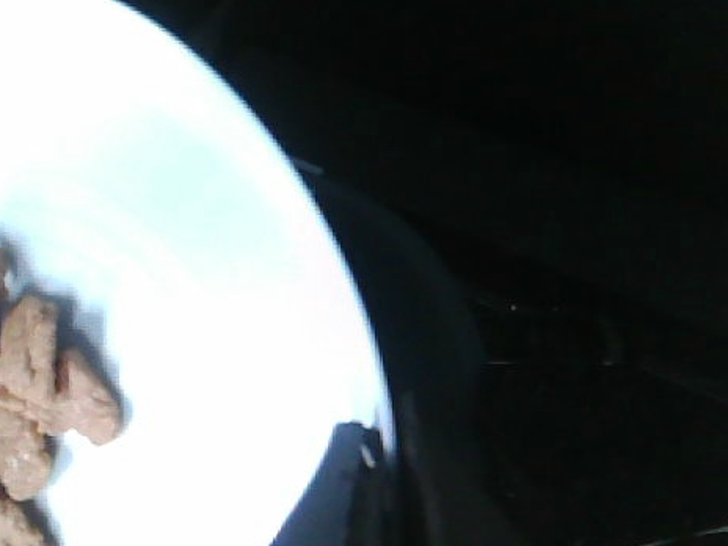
[request] Work out which of the plate located at (193, 256) and the point at (606, 404) is closer to the camera.
[reply] The plate located at (193, 256)
[request] Give me the depth of the point at (491, 98). Use m.
[reply] 0.197 m
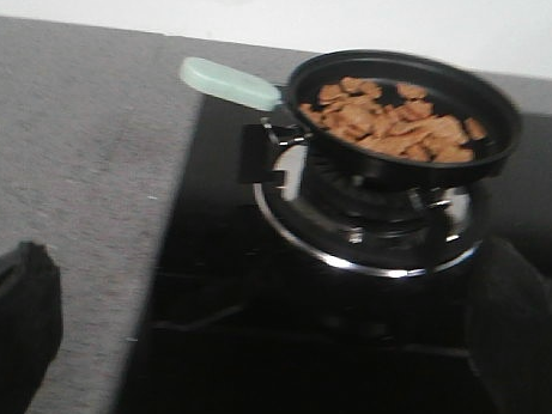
[request] Work out which of the pale-green handle located at (230, 83) and the grey counter located at (19, 178) is closer to the camera.
[reply] The pale-green handle
[request] Give me the depth of the black frying pan located at (407, 119). Use m.
[reply] 0.417 m
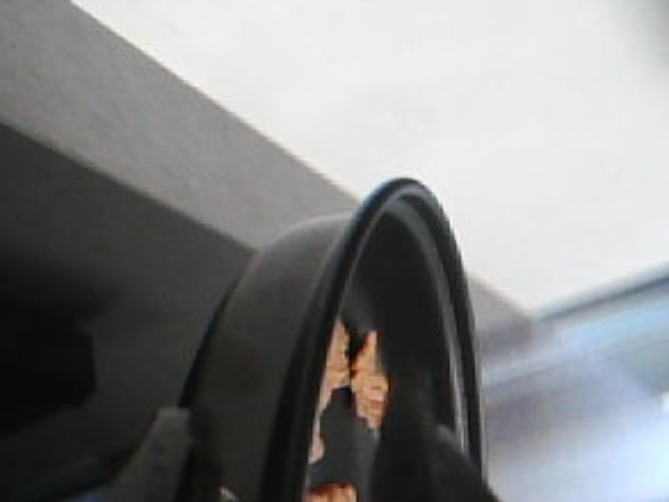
[request] Work out which of the black frying pan located at (263, 318) and the point at (638, 263) is closer to the camera.
[reply] The black frying pan located at (263, 318)
[request] Give me the depth of the meat located at (368, 375). Use m.
[reply] 0.230 m
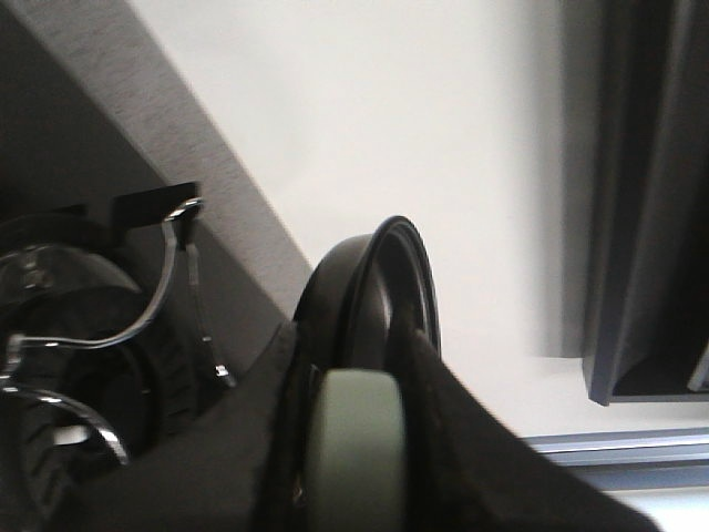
[request] Work out which of the pan located at (382, 283) and the point at (679, 42) is closer to the camera.
[reply] The pan located at (382, 283)
[request] Give me the depth of the point at (286, 227). Use m.
[reply] 0.573 m
